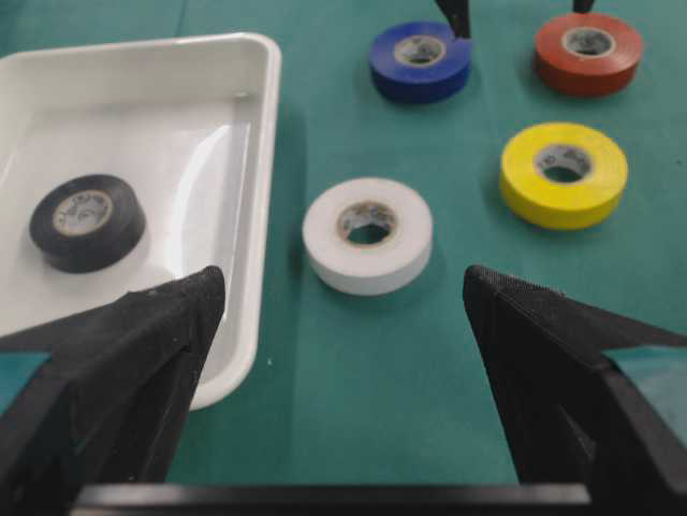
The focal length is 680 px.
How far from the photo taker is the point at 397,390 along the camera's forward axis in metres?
0.355

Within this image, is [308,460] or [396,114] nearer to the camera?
[308,460]

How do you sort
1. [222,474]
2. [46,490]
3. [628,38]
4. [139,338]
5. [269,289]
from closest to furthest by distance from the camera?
[46,490] → [139,338] → [222,474] → [269,289] → [628,38]

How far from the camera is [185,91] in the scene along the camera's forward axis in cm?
51.3

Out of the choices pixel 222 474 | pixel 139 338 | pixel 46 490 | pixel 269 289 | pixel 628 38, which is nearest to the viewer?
pixel 46 490

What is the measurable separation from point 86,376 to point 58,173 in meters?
0.424

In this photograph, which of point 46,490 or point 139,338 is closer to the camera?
point 46,490

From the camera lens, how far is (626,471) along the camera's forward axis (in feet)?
0.296

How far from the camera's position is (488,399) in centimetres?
34.6

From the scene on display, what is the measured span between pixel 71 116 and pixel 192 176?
0.126 metres

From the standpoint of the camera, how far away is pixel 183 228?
437mm

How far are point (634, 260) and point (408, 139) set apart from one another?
16.7 cm

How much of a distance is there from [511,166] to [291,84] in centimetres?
18.9

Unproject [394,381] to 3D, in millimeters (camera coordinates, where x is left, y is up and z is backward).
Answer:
(-32, -67, -358)

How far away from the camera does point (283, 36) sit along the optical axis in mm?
558

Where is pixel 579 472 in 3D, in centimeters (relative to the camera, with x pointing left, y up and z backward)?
(-4.3, -3.9, -12.0)

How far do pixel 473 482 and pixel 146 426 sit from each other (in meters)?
0.228

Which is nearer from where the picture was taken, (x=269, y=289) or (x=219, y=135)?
(x=269, y=289)

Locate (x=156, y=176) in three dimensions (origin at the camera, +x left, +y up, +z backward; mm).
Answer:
(122, 52, -469)

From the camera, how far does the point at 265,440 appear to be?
1.131 feet

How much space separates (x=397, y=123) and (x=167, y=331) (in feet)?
1.238

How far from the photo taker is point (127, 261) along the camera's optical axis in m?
0.424

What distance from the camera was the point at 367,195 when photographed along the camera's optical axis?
1.362 feet
